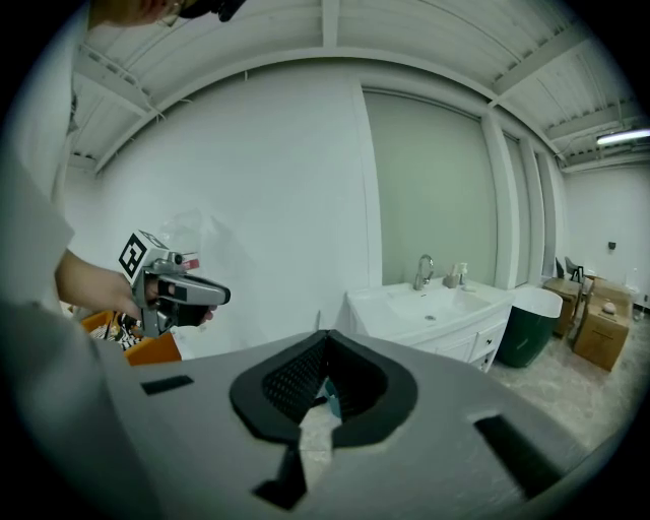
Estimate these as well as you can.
1. Tell me which of point x=442, y=329 and the sink cabinet seen at x=447, y=304 sits nearer to the lens.
point x=442, y=329
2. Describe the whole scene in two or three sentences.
A wide fisheye view shows a white-walled room with a beamed white ceiling, where a white sink cabinet with a curved metal faucet stands by a wall panel. To its right are a dark green bin and some brown cardboard boxes, while on the left a person's hand holds a gripper device with a black-and-white marker cube above an orange container. The camera's own grey mount and black gripper jaws fill the bottom of the view.
3. Which sits further from the lens, point x=398, y=273 or point x=397, y=290?
point x=398, y=273
4. Let me know the depth of point x=239, y=259.
roughly 1.019 metres
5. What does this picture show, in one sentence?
It shows a gripper camera's fisheye view of a white room with a sink cabinet, a green bin and cardboard boxes, with a person holding another gripper device on the left.
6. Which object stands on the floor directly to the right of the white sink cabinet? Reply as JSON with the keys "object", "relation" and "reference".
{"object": "dark green bin", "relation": "right of", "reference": "white sink cabinet"}
7. what depth is point x=288, y=300 at
roughly 1.052 metres
